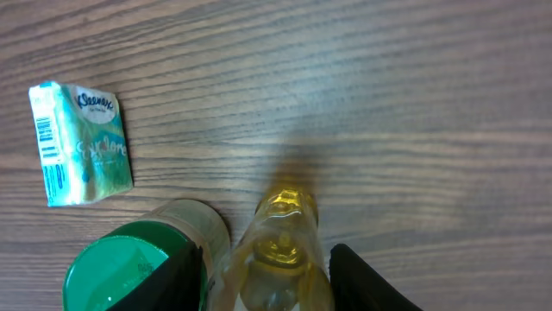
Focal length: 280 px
The spot at (297,92) further away than the green-lidded jar seen at (129,268)? Answer yes or no.
yes
What's the distance from my viewpoint to the spot at (152,47)? Use centimetres. Just the number.
21.2
If I drew a straight line from the spot at (152,47) to the green-lidded jar seen at (129,268), how long would it be? Use centimetres. Just the number.
15.9
Range to the spot at (342,59)? Use centimetres. Just the number.
20.0
Range to the spot at (163,181)? Use centimetres. Just the number.
21.6
